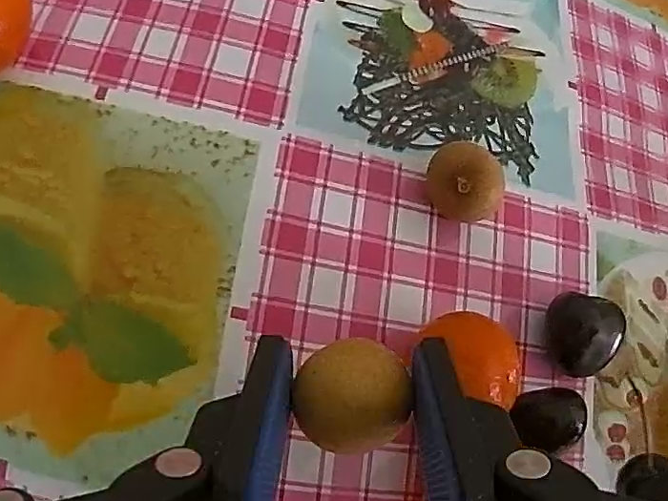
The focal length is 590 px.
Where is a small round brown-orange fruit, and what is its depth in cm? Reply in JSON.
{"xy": [465, 177], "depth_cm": 17.7}
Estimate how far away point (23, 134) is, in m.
0.160
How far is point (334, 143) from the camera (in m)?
0.192
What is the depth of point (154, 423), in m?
0.143
